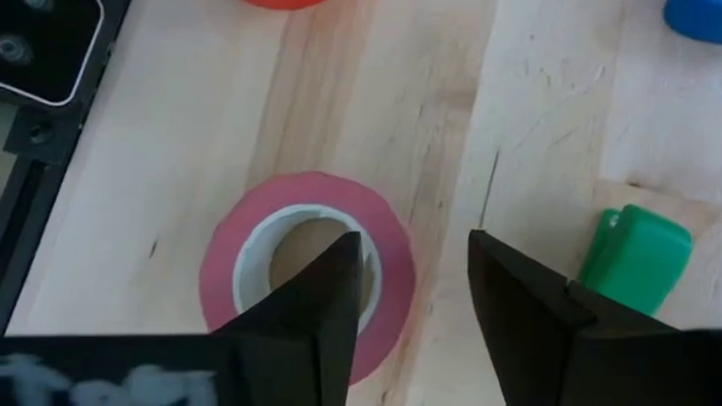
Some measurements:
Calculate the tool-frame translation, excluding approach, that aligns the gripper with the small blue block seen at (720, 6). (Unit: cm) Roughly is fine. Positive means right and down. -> (+10, -7)
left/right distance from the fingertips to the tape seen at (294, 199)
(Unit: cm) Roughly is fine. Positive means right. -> -4
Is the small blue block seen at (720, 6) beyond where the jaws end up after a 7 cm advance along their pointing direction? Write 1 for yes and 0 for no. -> 0
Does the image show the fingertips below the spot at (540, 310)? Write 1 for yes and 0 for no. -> 0
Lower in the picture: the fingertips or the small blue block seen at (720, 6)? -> the fingertips
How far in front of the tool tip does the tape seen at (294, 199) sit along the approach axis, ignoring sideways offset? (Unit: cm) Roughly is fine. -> 2
